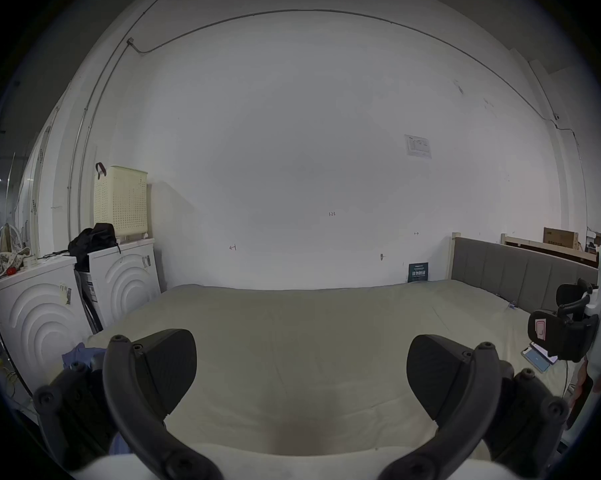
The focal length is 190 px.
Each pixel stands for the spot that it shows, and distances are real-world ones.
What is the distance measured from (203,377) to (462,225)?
1.81 m

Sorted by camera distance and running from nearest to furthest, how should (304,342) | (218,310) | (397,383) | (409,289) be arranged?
1. (397,383)
2. (304,342)
3. (218,310)
4. (409,289)

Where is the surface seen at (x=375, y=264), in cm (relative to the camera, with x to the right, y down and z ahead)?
(50.1, 16.4, 117.9)

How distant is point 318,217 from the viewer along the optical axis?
115.3 cm

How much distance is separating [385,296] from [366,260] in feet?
0.97

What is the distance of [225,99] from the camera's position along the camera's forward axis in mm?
1056

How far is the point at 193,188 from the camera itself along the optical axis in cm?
114.1

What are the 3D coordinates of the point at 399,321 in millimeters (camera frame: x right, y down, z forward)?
(417, 340, 672)

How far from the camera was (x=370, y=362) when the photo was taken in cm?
46.3

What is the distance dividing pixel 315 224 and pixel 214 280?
78.6 centimetres

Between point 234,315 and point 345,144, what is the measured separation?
1.17 metres

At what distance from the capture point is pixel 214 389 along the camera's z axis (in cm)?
35.7

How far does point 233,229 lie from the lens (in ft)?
3.83

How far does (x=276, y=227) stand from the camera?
116.2 centimetres

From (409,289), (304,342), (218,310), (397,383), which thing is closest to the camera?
(397,383)

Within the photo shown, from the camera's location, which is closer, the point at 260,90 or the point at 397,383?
the point at 397,383

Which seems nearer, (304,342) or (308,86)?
(304,342)

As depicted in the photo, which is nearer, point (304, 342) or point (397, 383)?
point (397, 383)

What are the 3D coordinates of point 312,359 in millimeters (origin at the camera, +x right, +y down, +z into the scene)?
(35, 367, 504)

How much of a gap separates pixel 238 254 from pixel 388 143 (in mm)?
1254

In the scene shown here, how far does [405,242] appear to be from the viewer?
1162 millimetres

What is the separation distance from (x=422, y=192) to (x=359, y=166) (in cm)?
50.3

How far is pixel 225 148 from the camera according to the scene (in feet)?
3.63
